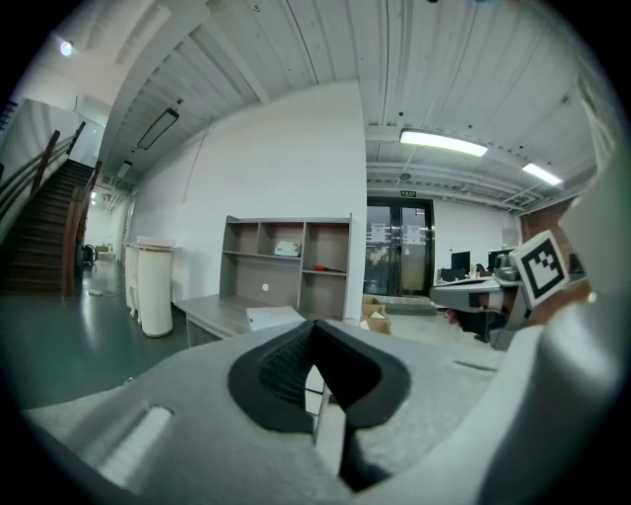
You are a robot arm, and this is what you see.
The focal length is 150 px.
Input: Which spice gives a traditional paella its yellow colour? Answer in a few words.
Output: Saffron
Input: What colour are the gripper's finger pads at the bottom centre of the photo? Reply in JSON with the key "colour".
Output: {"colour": "black"}
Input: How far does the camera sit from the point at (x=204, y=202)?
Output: 1247 mm
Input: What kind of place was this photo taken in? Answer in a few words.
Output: An indoor office or workshop
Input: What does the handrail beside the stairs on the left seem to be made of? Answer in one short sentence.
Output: The handrail seems to be made of wood.
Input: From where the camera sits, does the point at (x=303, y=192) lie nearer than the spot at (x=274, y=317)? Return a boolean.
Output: False
